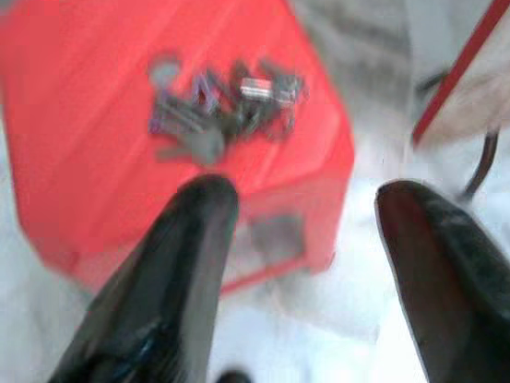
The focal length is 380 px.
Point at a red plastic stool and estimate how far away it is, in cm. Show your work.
Pixel: (80, 46)
Endpoints: (10, 155), (343, 106)
Span in the image = √((343 − 10)² + (155 − 106)²) = 337 px
Actual span ≈ 26.7 cm
Depth = focal length × actual span / span in the image = 380 × 26.7 / 337 = 30.1 cm
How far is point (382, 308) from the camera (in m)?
0.670
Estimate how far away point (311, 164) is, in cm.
29.8
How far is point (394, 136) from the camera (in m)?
0.814
